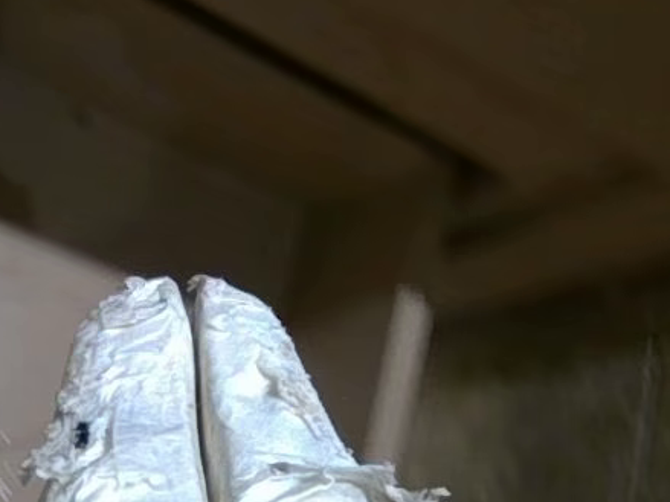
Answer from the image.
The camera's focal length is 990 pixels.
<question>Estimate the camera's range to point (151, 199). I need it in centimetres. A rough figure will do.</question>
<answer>54</answer>
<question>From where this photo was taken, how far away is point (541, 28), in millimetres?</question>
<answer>398</answer>
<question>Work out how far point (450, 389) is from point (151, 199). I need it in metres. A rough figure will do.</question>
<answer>0.21</answer>
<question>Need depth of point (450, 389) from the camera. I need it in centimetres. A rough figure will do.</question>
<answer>60</answer>
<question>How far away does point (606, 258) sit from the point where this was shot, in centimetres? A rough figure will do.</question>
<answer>55</answer>
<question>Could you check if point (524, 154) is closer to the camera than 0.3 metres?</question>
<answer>no</answer>
